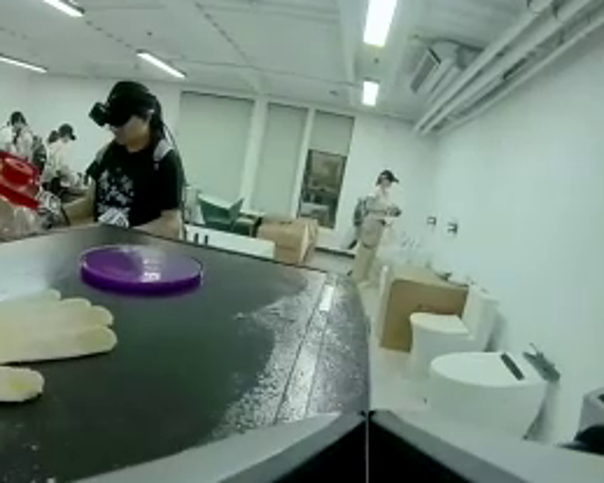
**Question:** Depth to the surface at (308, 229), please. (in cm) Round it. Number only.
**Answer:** 460

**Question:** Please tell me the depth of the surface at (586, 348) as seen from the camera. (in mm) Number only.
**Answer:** 1382

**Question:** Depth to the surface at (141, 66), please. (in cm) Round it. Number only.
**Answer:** 461

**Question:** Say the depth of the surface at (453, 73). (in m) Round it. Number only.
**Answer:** 3.11

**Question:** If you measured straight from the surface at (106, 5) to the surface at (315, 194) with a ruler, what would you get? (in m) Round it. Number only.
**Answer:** 3.38

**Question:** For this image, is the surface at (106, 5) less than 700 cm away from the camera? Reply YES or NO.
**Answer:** YES

